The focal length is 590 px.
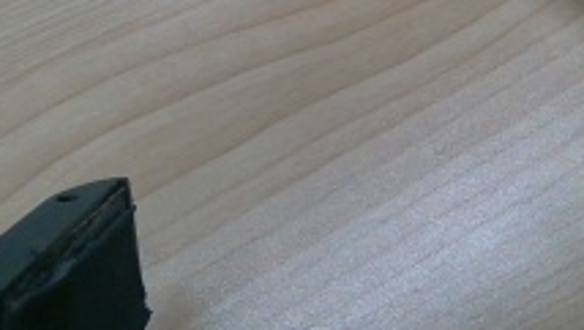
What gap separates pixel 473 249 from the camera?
0.12 meters

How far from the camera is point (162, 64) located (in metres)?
0.15

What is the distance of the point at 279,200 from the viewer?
12.8cm

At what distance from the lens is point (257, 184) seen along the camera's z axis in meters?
0.13

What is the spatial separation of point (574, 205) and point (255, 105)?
75mm

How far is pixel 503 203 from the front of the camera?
0.407 feet

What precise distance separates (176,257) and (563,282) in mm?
79

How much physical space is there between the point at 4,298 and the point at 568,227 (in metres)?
0.10

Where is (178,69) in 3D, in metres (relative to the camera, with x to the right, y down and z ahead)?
(-0.027, -0.023, 0.148)

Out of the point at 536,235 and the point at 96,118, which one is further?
the point at 96,118

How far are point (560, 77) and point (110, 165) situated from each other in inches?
4.21

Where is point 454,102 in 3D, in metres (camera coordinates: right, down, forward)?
(0.038, -0.015, 0.138)

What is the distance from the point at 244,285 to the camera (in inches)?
4.67

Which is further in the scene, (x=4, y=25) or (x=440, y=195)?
(x=4, y=25)

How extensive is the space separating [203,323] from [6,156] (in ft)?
0.20

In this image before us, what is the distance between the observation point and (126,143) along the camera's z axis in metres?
0.14

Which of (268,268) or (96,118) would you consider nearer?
(268,268)

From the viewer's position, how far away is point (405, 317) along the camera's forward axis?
0.370ft

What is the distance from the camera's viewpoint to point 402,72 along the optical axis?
0.471 ft

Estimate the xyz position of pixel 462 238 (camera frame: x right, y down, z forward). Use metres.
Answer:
(0.036, 0.015, 0.120)
